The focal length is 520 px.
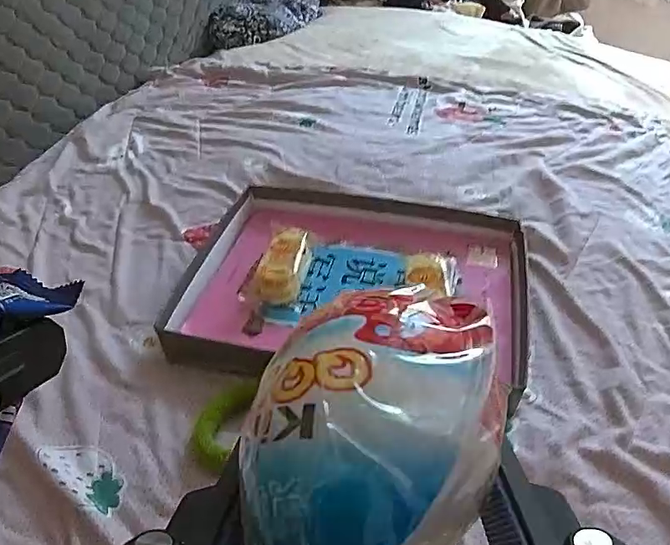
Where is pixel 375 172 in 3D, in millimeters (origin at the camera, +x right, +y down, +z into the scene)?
(48, -124, 627)

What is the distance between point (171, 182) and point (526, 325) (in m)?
0.46

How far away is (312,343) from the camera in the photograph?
88mm

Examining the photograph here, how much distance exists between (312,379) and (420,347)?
1.9 cm

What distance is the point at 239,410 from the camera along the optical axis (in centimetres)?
37.6

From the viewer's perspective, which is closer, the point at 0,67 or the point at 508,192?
the point at 508,192

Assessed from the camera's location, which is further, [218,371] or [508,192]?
[508,192]

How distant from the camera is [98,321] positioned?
44.8 cm

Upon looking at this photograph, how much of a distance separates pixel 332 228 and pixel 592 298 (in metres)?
0.28

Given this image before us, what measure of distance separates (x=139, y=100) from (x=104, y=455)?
0.69 meters

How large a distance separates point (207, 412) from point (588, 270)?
393mm

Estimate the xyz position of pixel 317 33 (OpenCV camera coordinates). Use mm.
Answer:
(-56, -637, 1271)

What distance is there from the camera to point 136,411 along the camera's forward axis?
1.223 ft

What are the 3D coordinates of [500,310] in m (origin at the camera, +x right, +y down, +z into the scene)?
(0.149, 0.033, 0.447)

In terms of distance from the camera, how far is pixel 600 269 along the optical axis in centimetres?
48.8

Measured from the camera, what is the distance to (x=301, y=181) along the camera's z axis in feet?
2.02

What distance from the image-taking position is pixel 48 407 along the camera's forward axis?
0.37m

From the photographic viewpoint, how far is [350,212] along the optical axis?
557 millimetres

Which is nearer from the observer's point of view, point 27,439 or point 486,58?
point 27,439

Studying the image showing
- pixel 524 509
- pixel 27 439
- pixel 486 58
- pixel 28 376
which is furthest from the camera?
pixel 486 58

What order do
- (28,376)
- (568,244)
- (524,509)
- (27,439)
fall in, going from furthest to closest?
(568,244), (27,439), (28,376), (524,509)

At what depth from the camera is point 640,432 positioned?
0.34 meters

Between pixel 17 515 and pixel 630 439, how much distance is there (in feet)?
1.52
